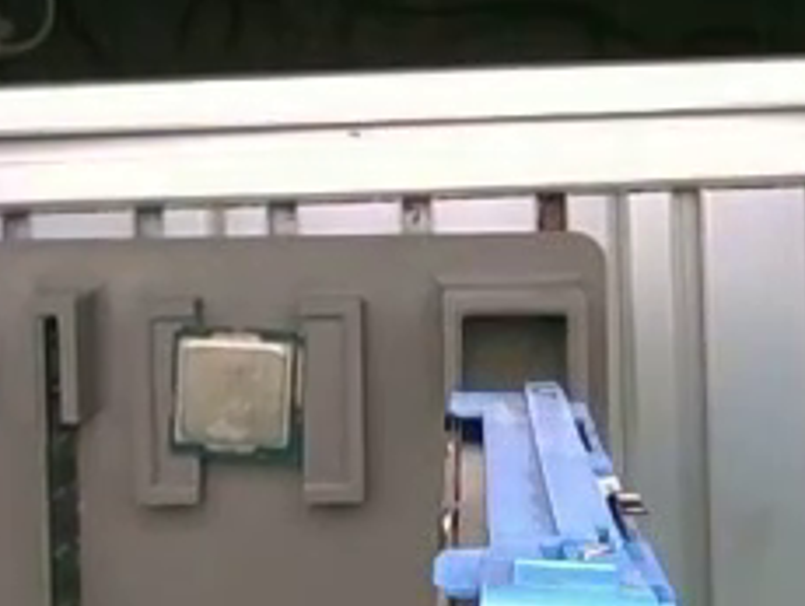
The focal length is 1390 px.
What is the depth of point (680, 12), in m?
1.23
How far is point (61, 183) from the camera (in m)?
0.41
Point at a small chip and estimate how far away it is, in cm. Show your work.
Pixel: (236, 408)
Edge pixels: (236, 331), (236, 457)
Size in pixels = 457 - 331 = 126 px
Physical size: about 3.6 cm
Depth = focal length * physical size / size in pixels = 1390 * 3.6 / 126 = 39.7 cm
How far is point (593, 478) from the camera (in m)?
0.19
